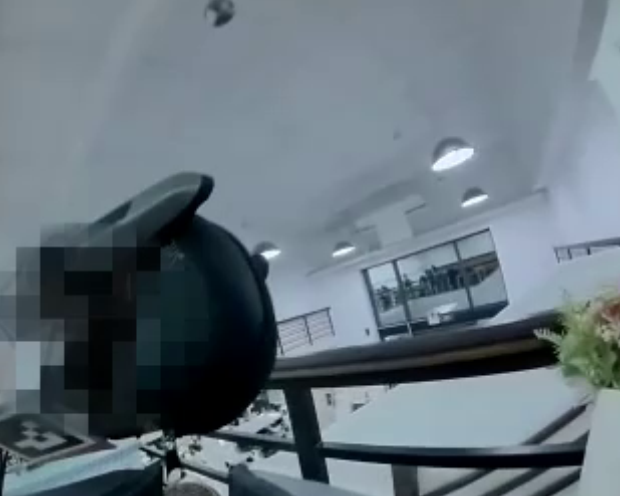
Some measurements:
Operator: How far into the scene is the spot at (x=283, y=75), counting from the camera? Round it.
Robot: I'd estimate 305 centimeters.
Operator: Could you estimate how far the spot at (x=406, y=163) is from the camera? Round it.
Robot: 541 centimeters, roughly.
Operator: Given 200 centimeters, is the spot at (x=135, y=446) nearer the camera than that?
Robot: Yes.
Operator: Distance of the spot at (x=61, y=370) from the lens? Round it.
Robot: The camera is 10 centimeters from the spot at (x=61, y=370).
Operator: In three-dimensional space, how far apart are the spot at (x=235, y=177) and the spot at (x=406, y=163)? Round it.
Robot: They're about 289 centimeters apart.
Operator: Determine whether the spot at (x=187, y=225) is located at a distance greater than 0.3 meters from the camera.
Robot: No.
